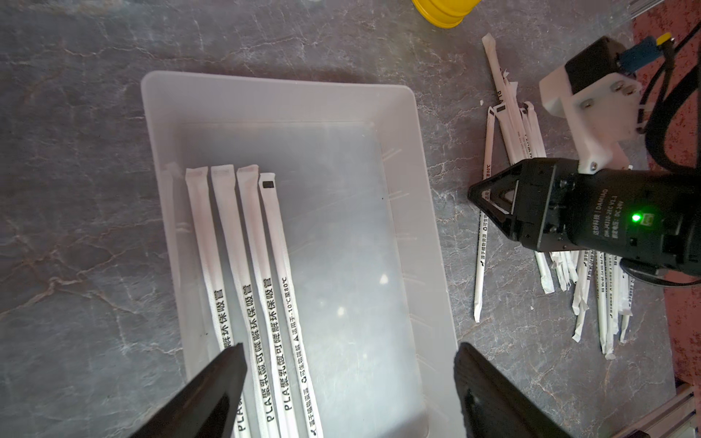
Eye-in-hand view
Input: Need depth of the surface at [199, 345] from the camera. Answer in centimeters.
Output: 16.7 cm
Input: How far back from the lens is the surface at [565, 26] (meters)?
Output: 0.405 m
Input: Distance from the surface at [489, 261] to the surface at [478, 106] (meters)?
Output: 0.179 m
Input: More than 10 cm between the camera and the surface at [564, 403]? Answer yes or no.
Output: yes
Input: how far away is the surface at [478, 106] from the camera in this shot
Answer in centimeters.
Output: 30.5 cm
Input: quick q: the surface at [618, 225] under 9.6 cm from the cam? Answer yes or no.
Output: no
